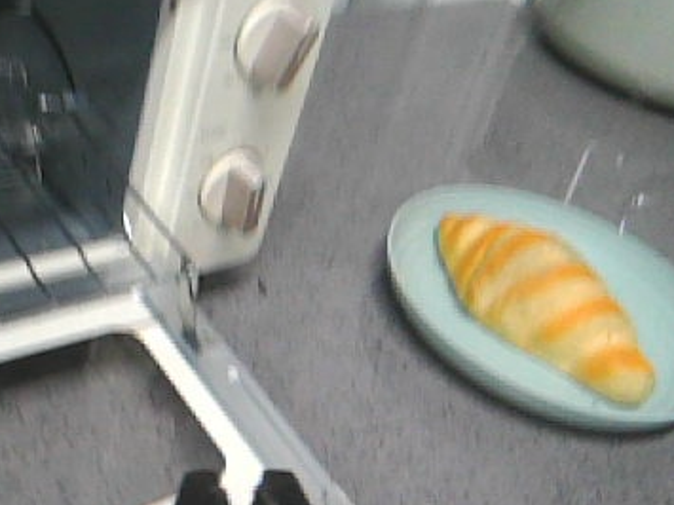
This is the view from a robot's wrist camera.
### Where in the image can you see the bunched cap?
not in the image

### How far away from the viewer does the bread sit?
52.3 cm

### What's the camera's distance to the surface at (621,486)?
47.1 cm

